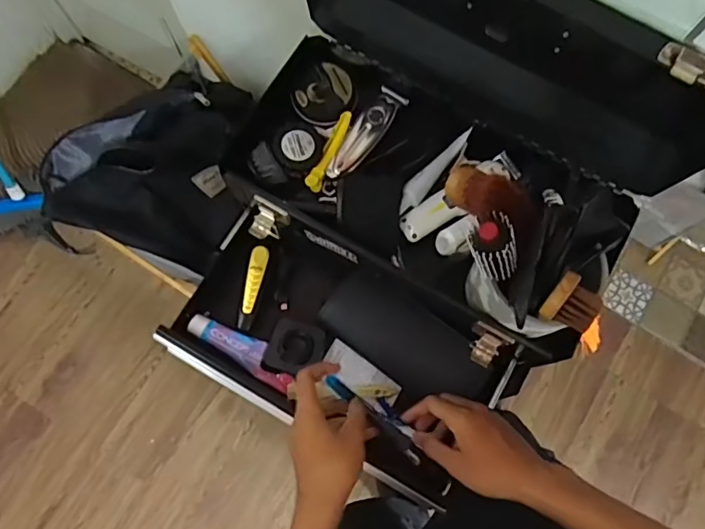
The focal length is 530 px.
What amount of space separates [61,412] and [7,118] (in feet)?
2.951

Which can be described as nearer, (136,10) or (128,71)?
(136,10)

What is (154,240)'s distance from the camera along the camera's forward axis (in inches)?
40.72

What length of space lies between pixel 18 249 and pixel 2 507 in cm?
72.3

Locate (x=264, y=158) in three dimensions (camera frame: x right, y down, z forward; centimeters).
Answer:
(-10.4, -12.5, 63.6)

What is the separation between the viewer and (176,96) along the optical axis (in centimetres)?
103.0

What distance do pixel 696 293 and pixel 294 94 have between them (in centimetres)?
136.6

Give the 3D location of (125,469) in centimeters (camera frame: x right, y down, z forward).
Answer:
(-62.3, 56.6, 146.2)

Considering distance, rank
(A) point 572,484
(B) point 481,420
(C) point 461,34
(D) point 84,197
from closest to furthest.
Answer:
(A) point 572,484 < (B) point 481,420 < (C) point 461,34 < (D) point 84,197

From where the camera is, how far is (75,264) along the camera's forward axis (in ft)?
5.197

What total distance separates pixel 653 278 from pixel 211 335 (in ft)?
4.436

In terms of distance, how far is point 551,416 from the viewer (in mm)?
1412

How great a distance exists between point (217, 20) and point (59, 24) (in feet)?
3.310

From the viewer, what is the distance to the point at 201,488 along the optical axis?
1414 millimetres

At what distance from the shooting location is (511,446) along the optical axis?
504 mm

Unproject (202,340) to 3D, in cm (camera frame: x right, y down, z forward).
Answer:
(-18.9, 9.6, 67.1)

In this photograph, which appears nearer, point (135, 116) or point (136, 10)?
point (135, 116)

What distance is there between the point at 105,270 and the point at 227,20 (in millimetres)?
894

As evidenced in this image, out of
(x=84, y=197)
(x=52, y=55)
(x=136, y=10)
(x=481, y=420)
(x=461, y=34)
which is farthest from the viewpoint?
(x=52, y=55)

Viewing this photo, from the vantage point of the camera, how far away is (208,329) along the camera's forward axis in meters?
0.678

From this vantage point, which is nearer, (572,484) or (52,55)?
(572,484)

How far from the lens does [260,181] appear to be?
63.8cm

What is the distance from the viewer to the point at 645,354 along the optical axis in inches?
57.99
